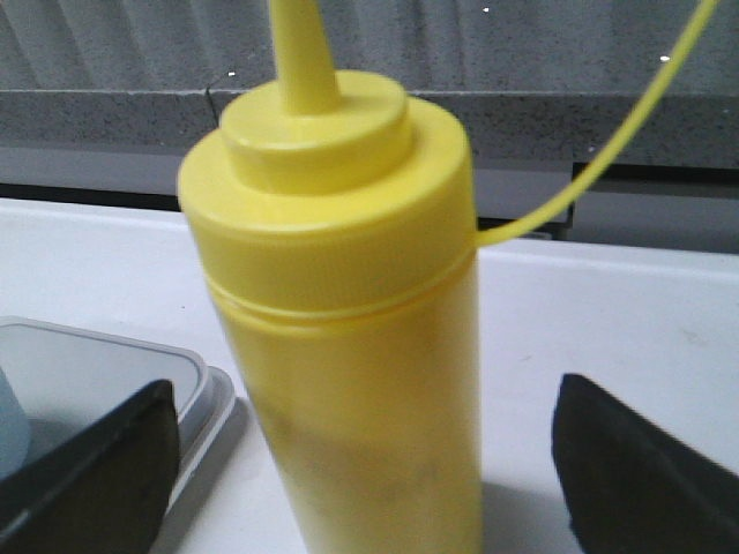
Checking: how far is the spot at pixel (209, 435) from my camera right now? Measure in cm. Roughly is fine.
approx. 24 centimeters
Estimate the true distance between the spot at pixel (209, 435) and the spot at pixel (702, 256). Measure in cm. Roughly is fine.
approx. 28 centimeters
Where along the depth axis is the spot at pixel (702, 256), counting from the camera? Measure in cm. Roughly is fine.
approx. 33 centimeters
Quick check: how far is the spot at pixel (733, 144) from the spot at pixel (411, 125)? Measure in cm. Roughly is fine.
approx. 24 centimeters
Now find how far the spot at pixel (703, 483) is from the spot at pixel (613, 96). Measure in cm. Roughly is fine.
approx. 25 centimeters
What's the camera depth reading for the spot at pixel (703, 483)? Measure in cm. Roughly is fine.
approx. 8 centimeters
